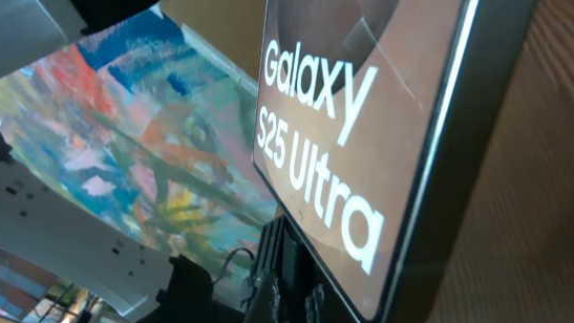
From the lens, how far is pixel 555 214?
0.264m

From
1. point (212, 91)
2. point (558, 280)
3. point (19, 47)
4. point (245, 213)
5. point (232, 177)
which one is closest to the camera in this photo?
point (19, 47)

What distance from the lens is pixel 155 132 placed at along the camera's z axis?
1.025 m

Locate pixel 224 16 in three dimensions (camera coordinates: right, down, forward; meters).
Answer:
(-0.143, -0.328, 0.774)

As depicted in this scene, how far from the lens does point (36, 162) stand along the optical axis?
4.023 feet

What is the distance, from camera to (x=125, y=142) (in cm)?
107.3

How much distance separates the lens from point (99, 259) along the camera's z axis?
32.7 centimetres

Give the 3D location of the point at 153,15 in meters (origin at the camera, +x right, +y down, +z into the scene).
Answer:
(-0.300, -0.329, 0.768)

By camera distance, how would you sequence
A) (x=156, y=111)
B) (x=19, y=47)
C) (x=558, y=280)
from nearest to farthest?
(x=19, y=47)
(x=558, y=280)
(x=156, y=111)

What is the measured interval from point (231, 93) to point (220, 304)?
58.9 cm

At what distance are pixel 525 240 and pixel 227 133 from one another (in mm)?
808

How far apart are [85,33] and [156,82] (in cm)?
74.7

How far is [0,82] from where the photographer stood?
3.234 ft

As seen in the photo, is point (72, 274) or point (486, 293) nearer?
point (486, 293)

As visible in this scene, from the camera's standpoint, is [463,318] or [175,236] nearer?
[463,318]

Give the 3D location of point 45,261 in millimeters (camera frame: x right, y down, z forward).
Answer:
(-220, 91, 303)

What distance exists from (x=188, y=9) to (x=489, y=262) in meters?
0.751

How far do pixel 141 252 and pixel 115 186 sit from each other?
100.8 centimetres

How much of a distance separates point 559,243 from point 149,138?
1023 mm

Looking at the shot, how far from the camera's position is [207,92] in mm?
892

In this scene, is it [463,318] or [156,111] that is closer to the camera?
[463,318]

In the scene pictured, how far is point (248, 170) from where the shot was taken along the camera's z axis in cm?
106.5

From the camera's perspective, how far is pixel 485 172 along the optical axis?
0.336 metres
